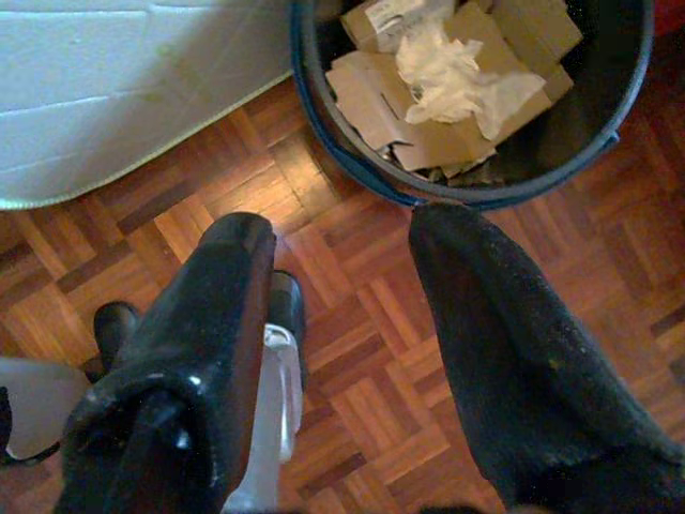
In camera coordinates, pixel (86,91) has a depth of 366 mm.
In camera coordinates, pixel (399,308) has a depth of 640 mm.
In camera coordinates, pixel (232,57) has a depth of 450 mm.
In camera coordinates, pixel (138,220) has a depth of 605 mm.
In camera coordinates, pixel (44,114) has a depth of 364 mm.
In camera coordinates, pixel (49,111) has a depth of 365 mm.
